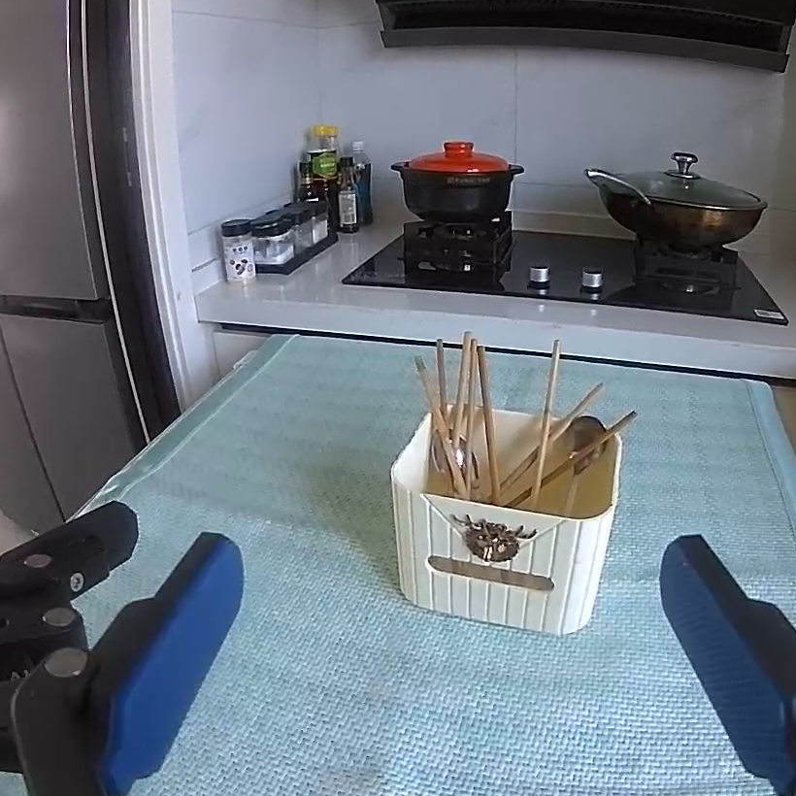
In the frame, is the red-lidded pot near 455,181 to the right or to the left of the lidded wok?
left
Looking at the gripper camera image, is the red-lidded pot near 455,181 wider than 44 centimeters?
no
